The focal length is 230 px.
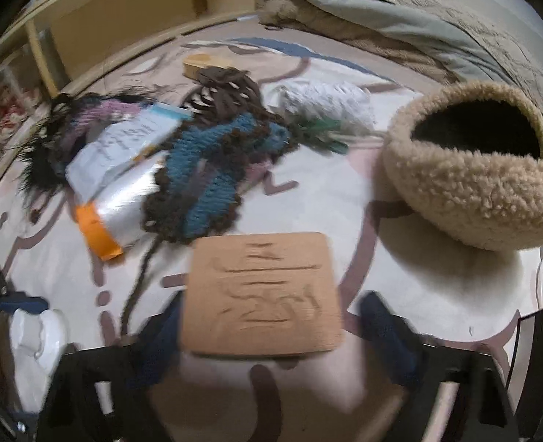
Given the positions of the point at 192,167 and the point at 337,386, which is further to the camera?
the point at 192,167

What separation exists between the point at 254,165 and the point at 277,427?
0.492 ft

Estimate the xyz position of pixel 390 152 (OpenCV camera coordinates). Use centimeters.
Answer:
(7.0, -4.2, 11.9)

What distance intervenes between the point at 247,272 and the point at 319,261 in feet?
0.111

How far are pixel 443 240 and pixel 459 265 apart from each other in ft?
0.068

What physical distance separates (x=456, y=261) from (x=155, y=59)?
449 mm

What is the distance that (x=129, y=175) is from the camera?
0.389 feet

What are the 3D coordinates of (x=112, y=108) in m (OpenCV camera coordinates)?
(-0.138, -0.099, 0.144)

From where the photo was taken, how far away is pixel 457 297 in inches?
3.92

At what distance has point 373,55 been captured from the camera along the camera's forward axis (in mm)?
373

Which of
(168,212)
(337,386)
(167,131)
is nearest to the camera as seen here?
(337,386)

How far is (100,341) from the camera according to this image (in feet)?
0.302

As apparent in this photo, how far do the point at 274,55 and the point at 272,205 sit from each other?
0.236 m

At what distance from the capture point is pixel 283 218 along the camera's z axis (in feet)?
0.465

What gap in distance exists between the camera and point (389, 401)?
76 mm

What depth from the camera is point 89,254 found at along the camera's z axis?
123 mm

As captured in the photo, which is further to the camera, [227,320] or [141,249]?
[141,249]

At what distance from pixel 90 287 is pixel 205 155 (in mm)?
114

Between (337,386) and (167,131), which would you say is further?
(167,131)

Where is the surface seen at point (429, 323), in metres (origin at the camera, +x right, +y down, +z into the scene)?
(0.088, 0.056, 0.095)

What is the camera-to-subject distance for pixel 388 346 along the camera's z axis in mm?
73

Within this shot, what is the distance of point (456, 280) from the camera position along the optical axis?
10.6 centimetres

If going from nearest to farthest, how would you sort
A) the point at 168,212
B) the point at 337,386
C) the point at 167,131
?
the point at 337,386 → the point at 168,212 → the point at 167,131
